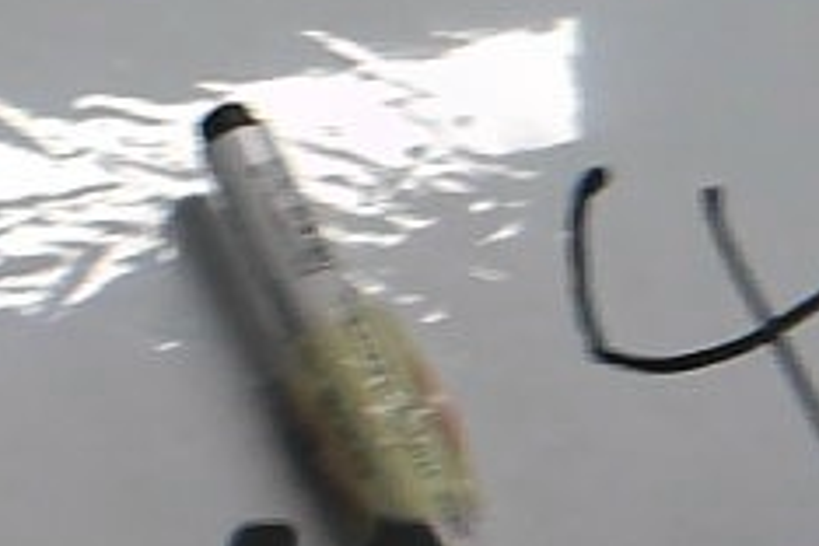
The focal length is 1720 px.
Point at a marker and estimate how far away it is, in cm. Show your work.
Pixel: (379, 421)
Edges: (282, 380), (399, 326)
Size in pixels = √((399 - 282)² + (380 - 326)²) = 129 px
Physical size ≈ 2.5 cm
Distance = focal length · physical size / size in pixels = 1720 · 2.5 / 129 = 33.3 cm
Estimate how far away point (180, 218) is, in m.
0.356
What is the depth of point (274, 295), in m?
0.335
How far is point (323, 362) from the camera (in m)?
0.325
